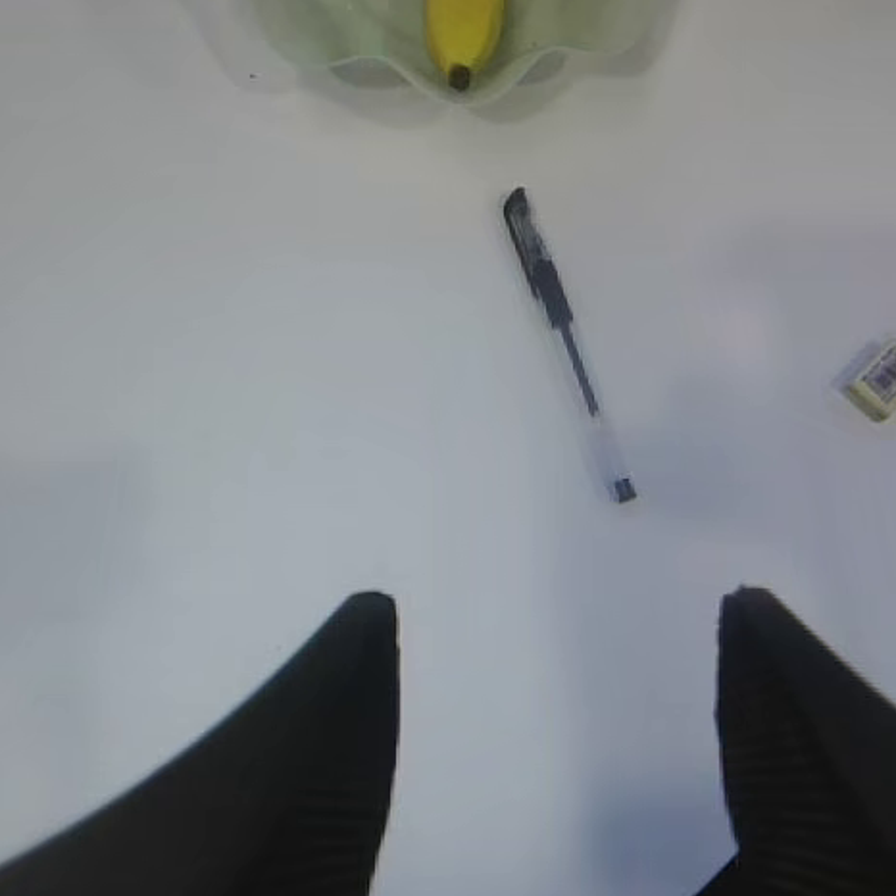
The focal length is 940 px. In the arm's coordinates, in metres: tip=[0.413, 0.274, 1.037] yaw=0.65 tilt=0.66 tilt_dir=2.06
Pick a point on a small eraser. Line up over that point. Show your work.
Small eraser: pixel (895, 372)
Spot straight below the gripper: (464, 674)
Gap right in the image: about 0.186 m
Gap up in the image: about 0.131 m
Image right, in the arm's axes = (cos(yaw), sin(yaw)) = (cos(0.65), sin(0.65)) = (0.796, 0.605)
Image up, in the arm's axes = (-sin(yaw), cos(yaw)) = (-0.605, 0.796)
Move = gap right * image right + gap up * image up = 0.186 * (0.796, 0.605) + 0.131 * (-0.605, 0.796) = (0.069, 0.217) m
Goal = tip + move = (0.413, 0.274) + (0.069, 0.217) = (0.482, 0.491) m
Length of the move = sqrt(0.069^2 + 0.217^2) = 0.228 m
Lined up to begin with (within 0.02 m)? 0.228 >= 0.02, so no
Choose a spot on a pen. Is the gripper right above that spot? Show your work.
Pen: pixel (531, 248)
Spot straight below the gripper: (464, 674)
Gap right in the image: about 0.023 m
Gap up in the image: about 0.184 m
Image right, in the arm's axes = (cos(yaw), sin(yaw)) = (cos(0.65), sin(0.65)) = (0.796, 0.605)
Image up, in the arm's axes = (-sin(yaw), cos(yaw)) = (-0.605, 0.796)
Move = gap right * image right + gap up * image up = 0.023 * (0.796, 0.605) + 0.184 * (-0.605, 0.796) = (-0.093, 0.160) m
Goal = tip + move = (0.413, 0.274) + (-0.093, 0.160) = (0.320, 0.434) m
Length of the move = sqrt((-0.093)^2 + 0.160^2) = 0.185 m
Lined up (within 0.02 m)? 0.185 >= 0.02, so no
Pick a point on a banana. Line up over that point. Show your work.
Banana: pixel (462, 16)
Spot straight below the gripper: (464, 674)
Gap right in the image: about -0.012 m
Gap up in the image: about 0.274 m
Image right, in the arm's axes = (cos(yaw), sin(yaw)) = (cos(0.65), sin(0.65)) = (0.796, 0.605)
Image up, in the arm's axes = (-sin(yaw), cos(yaw)) = (-0.605, 0.796)
Move = gap right * image right + gap up * image up = -0.012 * (0.796, 0.605) + 0.274 * (-0.605, 0.796) = (-0.175, 0.211) m
Goal = tip + move = (0.413, 0.274) + (-0.175, 0.211) = (0.238, 0.485) m
Length of the move = sqrt((-0.175)^2 + 0.211^2) = 0.274 m
Lined up to begin with (within 0.02 m)? 0.274 >= 0.02, so no
